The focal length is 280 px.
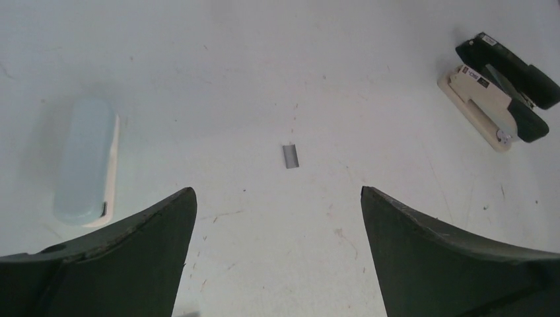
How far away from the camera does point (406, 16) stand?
1.394 ft

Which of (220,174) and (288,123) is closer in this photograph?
(220,174)

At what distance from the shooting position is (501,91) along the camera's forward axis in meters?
0.390

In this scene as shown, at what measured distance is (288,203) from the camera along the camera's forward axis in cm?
30.7

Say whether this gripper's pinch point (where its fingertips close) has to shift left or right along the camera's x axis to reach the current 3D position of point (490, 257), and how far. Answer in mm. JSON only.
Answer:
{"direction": "right", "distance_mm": 45}

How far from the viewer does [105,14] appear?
0.284 metres

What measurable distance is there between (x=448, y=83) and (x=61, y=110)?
1.556ft

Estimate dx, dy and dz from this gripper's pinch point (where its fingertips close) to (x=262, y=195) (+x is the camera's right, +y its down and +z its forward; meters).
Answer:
(-0.018, 0.020, 0.150)

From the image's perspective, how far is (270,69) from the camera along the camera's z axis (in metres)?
0.332

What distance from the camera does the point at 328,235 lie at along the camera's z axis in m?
0.314

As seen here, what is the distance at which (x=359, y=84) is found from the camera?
37.0cm

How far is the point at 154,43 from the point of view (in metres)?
0.294

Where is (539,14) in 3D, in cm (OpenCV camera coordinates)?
(49.2, -27.7, 53.9)

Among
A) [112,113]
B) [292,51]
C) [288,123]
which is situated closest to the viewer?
[112,113]

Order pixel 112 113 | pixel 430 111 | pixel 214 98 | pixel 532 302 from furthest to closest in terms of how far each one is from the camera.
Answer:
pixel 430 111, pixel 214 98, pixel 112 113, pixel 532 302

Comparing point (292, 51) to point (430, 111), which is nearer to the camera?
point (292, 51)

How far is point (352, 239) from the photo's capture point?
0.323m

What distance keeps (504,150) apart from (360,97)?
253mm

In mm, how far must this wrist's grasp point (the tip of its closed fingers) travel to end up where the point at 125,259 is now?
81

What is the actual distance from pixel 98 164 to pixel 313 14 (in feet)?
1.005

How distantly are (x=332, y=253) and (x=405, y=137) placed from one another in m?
0.184

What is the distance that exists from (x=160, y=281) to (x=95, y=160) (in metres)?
0.157

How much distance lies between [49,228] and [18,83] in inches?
5.18

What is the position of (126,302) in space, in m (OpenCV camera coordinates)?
(-0.045, 0.042, 0.082)

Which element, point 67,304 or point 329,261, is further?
point 329,261

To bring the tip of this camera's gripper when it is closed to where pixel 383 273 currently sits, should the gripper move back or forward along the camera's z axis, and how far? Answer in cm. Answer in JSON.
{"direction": "back", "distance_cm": 3.1}

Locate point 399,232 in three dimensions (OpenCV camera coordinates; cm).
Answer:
(4.3, 2.7, 10.3)
